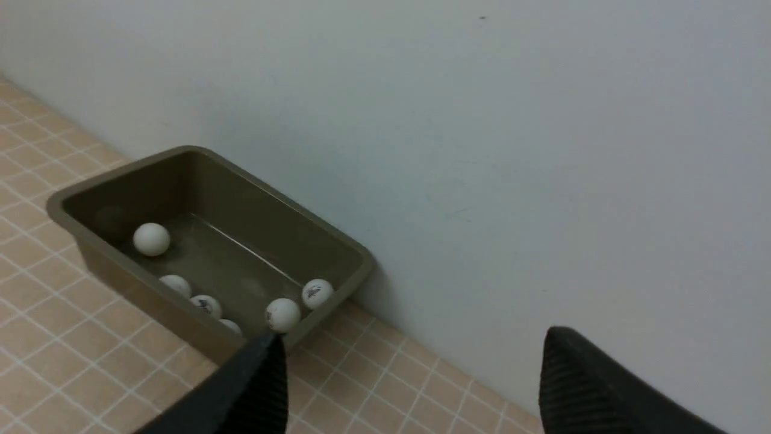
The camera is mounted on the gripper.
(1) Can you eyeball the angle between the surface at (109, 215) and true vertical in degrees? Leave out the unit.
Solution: 13
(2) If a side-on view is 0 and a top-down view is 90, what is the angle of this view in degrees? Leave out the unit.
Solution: 33
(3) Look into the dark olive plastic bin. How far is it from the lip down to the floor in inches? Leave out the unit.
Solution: 3.5
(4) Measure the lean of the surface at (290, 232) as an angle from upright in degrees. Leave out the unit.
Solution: 10
